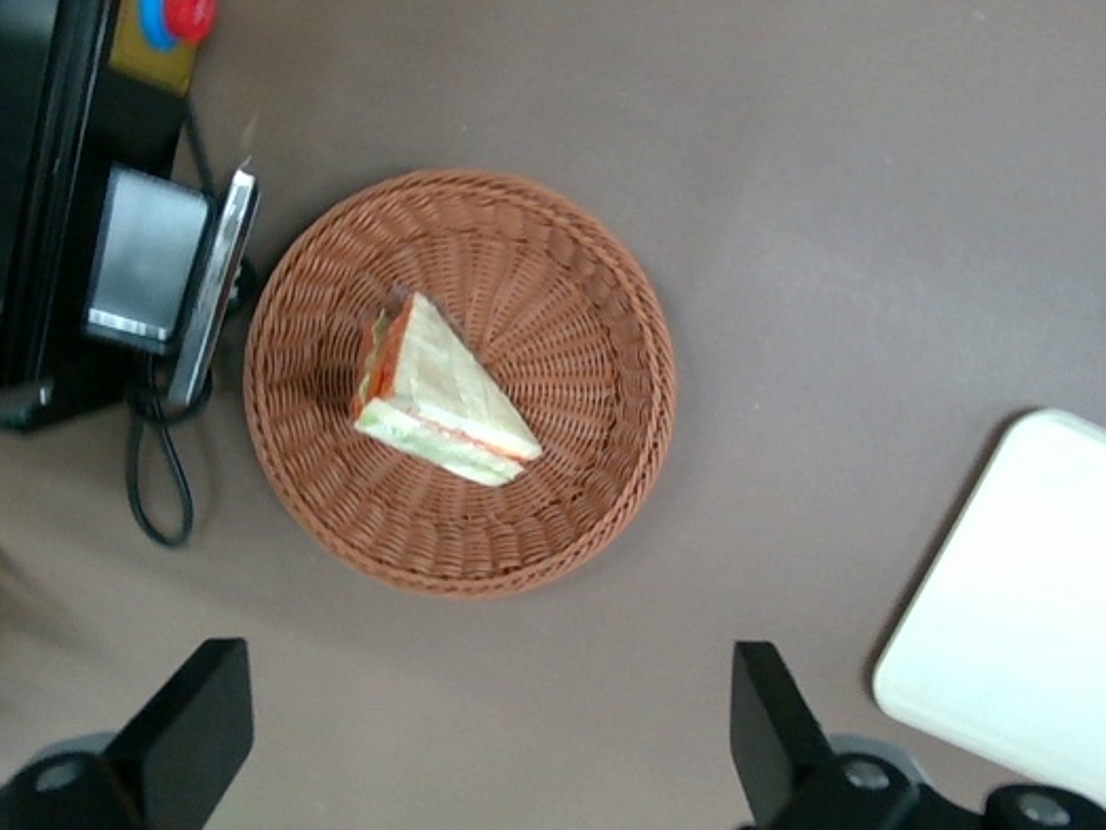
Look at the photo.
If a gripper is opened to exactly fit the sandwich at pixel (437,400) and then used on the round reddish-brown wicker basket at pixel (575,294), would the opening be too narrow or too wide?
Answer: Too narrow
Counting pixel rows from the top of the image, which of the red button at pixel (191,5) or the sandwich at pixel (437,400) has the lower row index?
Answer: The red button
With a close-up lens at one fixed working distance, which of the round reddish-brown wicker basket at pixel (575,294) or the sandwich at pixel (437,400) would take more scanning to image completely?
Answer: The round reddish-brown wicker basket
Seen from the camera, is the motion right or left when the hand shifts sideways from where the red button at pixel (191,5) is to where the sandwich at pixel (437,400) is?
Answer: Right
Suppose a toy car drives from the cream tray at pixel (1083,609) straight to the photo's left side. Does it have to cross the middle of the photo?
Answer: Yes
